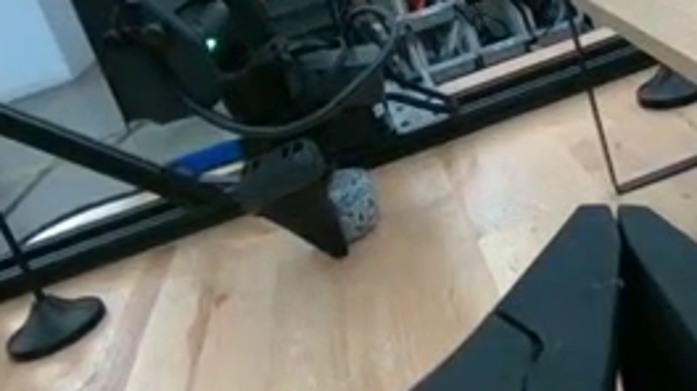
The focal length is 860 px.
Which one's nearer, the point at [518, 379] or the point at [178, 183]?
the point at [518, 379]
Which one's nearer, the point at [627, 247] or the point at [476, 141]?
the point at [627, 247]
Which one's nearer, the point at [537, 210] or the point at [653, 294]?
the point at [653, 294]
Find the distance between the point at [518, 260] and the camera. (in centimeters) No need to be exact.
53 centimetres
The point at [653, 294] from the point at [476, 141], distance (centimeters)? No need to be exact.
68 centimetres
